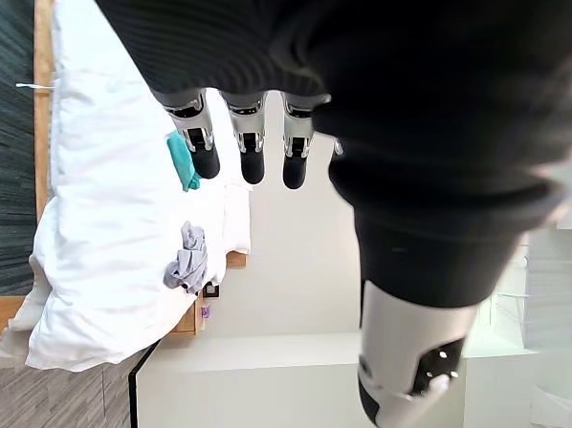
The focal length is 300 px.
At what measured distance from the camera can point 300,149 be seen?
0.538ft

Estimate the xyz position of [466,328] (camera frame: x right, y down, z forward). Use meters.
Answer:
(0.042, 0.027, 0.068)

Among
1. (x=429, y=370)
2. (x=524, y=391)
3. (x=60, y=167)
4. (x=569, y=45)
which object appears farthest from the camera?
(x=524, y=391)

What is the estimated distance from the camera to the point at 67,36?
600mm

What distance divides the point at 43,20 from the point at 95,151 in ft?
0.897

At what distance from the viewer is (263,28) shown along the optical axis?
66 mm

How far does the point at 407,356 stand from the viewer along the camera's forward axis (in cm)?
7.2

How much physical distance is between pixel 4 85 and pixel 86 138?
399 millimetres

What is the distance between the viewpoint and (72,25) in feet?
1.980

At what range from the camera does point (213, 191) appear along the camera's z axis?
1.089 meters

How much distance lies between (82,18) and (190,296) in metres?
0.661

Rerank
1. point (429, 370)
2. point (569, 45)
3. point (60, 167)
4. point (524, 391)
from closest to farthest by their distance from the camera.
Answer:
point (569, 45), point (429, 370), point (60, 167), point (524, 391)

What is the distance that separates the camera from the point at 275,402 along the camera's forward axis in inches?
68.53

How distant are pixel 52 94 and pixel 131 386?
1.692 metres

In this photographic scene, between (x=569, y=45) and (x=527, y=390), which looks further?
(x=527, y=390)

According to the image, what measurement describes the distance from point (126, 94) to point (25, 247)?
0.563 m

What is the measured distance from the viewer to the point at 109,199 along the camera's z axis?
0.626 m

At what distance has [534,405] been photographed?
191.9 centimetres

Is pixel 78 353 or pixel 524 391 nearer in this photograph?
pixel 78 353

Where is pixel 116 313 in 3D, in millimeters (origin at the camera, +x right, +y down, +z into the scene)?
(-351, 208, 617)

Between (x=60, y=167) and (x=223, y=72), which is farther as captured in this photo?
(x=60, y=167)

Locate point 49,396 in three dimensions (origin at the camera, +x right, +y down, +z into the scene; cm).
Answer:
(-78.8, 61.0, 97.2)

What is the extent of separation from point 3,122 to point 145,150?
16.94 inches
